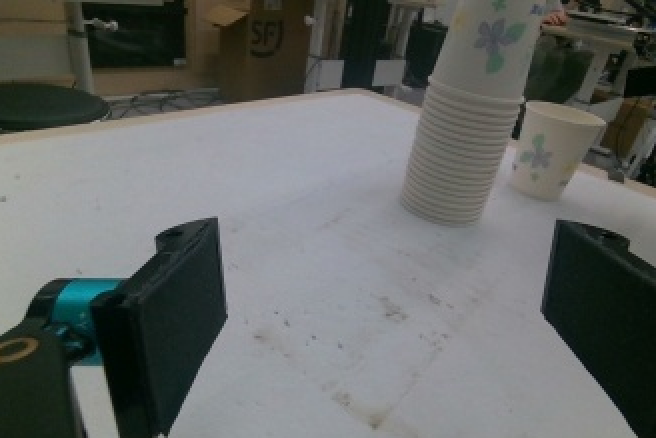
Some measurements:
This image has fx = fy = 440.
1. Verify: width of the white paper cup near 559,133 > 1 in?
yes
